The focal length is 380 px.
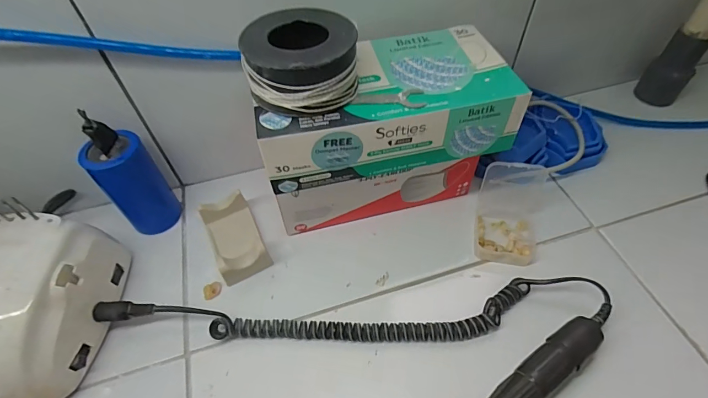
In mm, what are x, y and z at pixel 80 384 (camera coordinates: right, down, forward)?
(-217, 147, 311)

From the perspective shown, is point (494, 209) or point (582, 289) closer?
point (582, 289)

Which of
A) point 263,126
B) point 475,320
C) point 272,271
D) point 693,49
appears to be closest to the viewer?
point 263,126

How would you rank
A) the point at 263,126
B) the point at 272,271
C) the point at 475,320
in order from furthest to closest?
the point at 272,271 > the point at 475,320 > the point at 263,126

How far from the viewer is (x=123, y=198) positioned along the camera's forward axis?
367mm

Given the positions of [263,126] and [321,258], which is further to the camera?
[321,258]

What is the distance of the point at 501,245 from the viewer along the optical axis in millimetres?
371

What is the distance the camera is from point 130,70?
0.34 m

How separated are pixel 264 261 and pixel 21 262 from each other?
0.19 metres

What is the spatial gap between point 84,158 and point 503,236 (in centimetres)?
39.0

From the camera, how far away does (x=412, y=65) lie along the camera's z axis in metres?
0.32

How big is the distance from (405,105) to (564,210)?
0.23 metres

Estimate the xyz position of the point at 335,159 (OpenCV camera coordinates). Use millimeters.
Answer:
(-14, -31, 295)

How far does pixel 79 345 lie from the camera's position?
304 millimetres

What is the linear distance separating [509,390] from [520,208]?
19.1 centimetres

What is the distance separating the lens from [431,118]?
0.28m

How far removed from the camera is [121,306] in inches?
12.73

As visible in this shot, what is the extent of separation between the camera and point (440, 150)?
0.32 m

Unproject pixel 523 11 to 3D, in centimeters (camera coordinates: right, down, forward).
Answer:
(29.2, -32.3, 64.1)

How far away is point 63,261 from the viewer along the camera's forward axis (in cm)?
30.6

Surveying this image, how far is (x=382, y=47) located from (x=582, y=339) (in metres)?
0.29

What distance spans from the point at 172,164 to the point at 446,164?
289 mm

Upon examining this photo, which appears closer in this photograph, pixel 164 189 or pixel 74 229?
pixel 74 229
